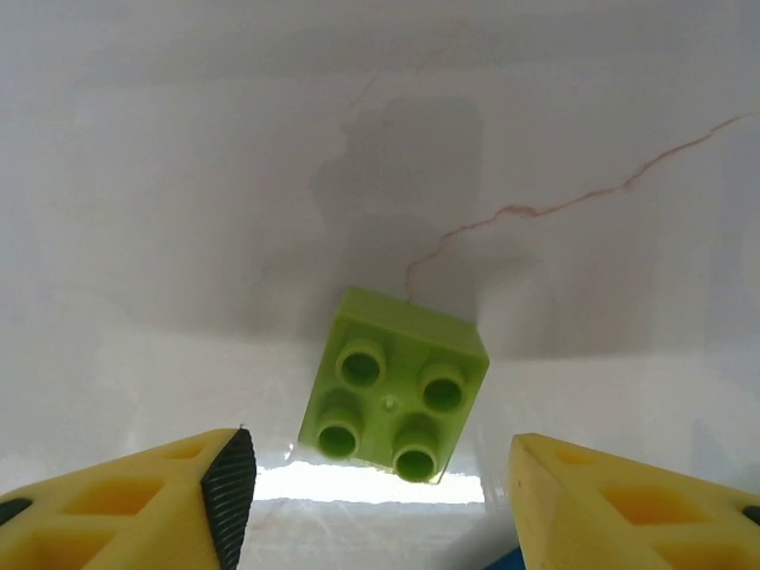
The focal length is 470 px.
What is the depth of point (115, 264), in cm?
11.0
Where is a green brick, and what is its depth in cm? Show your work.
Position in the image: (401, 368)
Edge pixels: (373, 464), (421, 308)
Size in pixels = √((421 - 373)² + (464 - 308)²) = 163 px
Actual size ≈ 3.4 cm
Depth = focal length · actual size / size in pixels = 470 · 3.4 / 163 = 9.8 cm
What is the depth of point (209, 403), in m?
0.119
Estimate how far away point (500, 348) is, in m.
0.110
